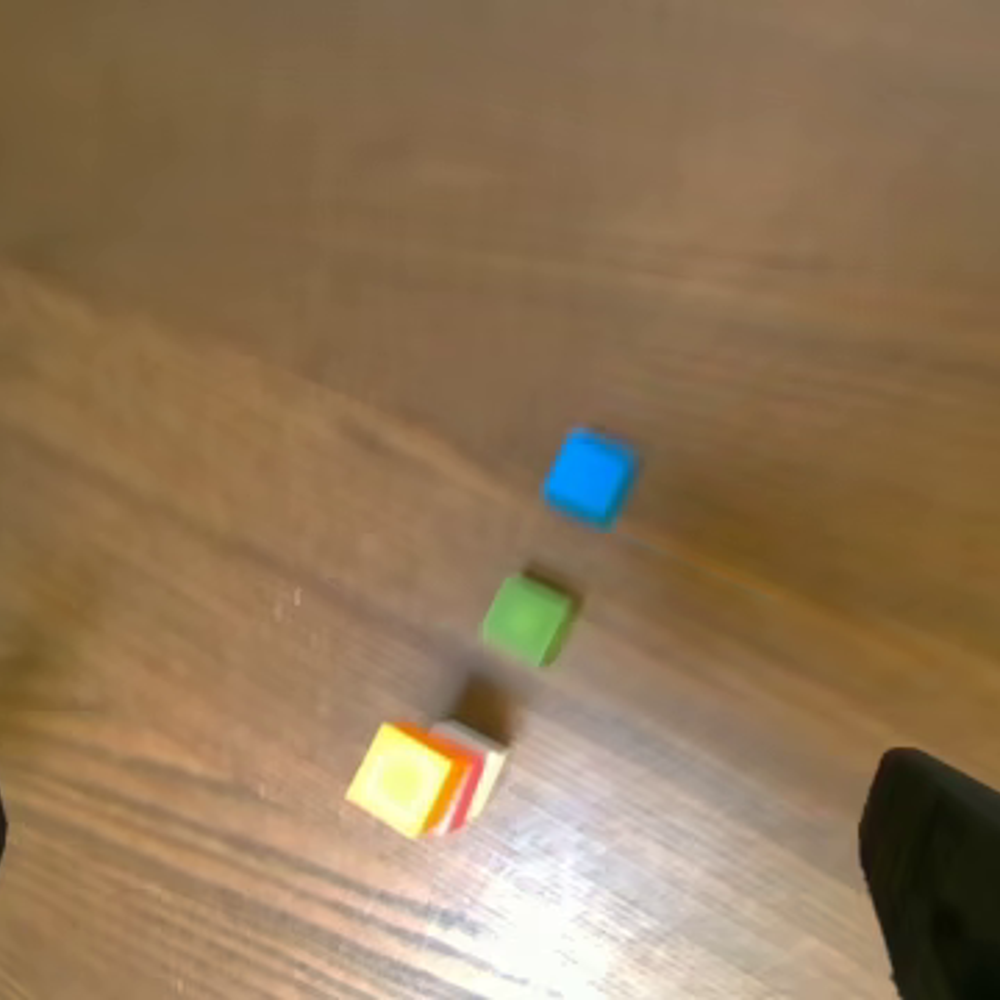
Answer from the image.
Operator: will need to grip the blue cube located at <587, 476>, how wide is it
Use a full sentence.
Robot: To grasp the blue cube located at <587, 476>, the gripper must open about 3.2 centimeters.
